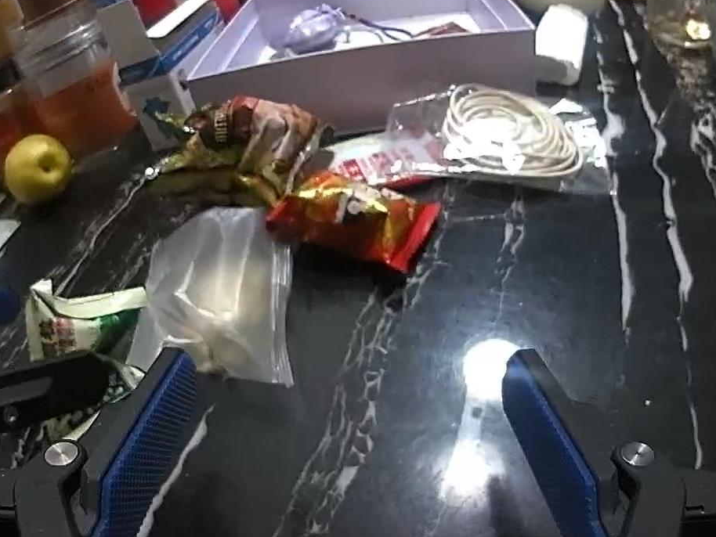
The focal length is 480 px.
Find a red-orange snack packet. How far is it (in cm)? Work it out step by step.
Position in the image: (359, 221)
Edge pixels: (283, 198), (427, 240)
Apparent size = sqrt((427 - 283)^2 + (240 - 198)^2) = 150 px
Real size ≈ 6.6 cm
Depth = focal length * real size / apparent size = 480 * 6.6 / 150 = 21.1 cm
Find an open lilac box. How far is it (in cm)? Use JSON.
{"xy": [359, 72], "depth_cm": 27.9}
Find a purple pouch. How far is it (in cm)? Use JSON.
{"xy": [309, 27], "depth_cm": 40.0}
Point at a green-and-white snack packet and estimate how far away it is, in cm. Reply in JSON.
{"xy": [77, 322], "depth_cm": 16.2}
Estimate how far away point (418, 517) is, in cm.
13.0
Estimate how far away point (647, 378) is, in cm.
14.6
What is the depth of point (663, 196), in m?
0.213
